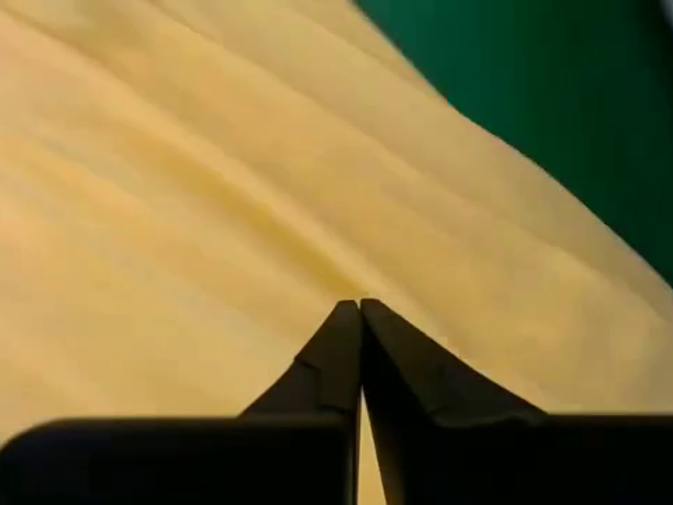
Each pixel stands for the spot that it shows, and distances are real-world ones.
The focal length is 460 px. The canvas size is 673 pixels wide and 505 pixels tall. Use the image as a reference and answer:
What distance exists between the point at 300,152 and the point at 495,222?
96 mm

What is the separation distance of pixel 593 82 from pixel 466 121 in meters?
0.08

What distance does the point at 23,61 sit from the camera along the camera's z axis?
18.5 cm

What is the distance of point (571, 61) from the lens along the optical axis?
24.5cm

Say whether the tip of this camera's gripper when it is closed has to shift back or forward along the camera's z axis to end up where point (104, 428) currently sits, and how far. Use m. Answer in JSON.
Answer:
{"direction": "back", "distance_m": 0.075}

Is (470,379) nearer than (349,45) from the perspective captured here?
Yes

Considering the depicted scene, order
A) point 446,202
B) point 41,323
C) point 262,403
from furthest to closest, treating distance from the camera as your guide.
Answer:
point 446,202
point 41,323
point 262,403

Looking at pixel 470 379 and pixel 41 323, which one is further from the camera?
pixel 41 323

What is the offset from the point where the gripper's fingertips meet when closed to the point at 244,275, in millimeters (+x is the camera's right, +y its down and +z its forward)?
(-44, -9, 83)

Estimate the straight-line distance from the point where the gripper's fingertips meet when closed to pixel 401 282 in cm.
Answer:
9.8

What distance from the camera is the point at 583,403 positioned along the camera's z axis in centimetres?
20.8

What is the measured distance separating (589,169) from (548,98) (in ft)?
0.14

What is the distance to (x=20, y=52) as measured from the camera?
18.6 cm

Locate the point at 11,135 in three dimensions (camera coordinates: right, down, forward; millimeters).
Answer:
(-137, -50, 183)

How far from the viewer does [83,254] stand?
7.21 inches

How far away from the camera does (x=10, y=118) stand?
7.22 inches

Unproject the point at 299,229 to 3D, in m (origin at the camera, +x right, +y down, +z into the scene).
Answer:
(-0.017, -0.010, 0.201)

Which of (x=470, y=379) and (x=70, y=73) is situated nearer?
(x=470, y=379)

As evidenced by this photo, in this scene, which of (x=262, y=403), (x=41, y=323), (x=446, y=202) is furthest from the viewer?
(x=446, y=202)

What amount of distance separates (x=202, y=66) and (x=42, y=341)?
0.444ft

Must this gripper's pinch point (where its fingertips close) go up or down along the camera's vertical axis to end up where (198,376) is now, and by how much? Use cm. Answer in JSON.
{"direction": "down", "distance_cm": 3.2}

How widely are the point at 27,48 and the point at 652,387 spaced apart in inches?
12.48

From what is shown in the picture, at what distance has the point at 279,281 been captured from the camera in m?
0.20

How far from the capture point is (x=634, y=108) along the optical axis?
24.6cm

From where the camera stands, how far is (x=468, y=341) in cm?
20.4

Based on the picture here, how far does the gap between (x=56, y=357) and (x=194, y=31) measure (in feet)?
0.50

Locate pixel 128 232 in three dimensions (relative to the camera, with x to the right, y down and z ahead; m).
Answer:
(-0.088, -0.009, 0.188)
